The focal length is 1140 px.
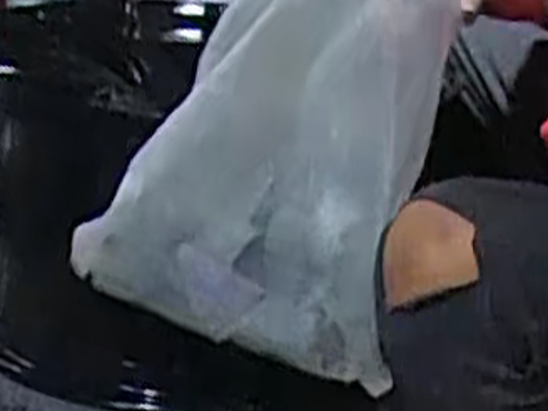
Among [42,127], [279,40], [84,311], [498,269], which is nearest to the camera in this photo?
[498,269]

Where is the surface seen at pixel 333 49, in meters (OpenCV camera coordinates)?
(0.040, -0.107, 0.780)

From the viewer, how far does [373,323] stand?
2.532 ft

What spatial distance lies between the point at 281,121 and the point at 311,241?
8.6 centimetres

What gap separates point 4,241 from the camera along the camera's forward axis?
44.48 inches

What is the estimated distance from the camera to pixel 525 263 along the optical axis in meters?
0.736

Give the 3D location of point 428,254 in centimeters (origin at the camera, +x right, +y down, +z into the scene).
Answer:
(9.6, 3.1, 70.5)

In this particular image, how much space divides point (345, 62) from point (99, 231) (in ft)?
0.668

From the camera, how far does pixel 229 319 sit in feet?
2.630

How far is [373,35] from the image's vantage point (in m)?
0.774

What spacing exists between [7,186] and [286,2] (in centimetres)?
41.9

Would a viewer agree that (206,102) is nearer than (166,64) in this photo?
Yes

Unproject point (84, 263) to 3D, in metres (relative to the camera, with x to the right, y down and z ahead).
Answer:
(-0.133, 0.040, 0.820)

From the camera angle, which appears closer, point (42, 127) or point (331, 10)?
point (331, 10)

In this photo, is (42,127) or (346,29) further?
(42,127)

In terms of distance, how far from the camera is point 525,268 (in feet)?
2.413

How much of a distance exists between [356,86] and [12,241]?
477 millimetres

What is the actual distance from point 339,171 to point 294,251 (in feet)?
0.210

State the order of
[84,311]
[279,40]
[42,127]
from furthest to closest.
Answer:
[84,311] → [42,127] → [279,40]

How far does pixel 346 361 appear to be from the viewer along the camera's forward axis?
0.779m

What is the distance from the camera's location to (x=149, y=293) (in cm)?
80.7

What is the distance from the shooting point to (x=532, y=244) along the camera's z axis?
744 millimetres

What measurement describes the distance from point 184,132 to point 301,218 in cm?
10.2
